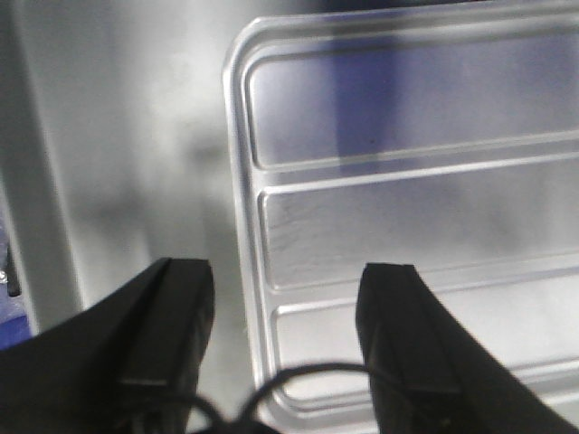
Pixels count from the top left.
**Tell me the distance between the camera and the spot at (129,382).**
0.075 m.

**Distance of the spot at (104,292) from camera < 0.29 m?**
Yes.

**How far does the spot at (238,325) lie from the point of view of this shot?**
0.177 m.

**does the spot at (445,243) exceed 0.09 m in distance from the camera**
Yes.

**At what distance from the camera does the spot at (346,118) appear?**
0.160 m.

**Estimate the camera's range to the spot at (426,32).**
0.155 m.

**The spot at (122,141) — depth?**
0.158 m.

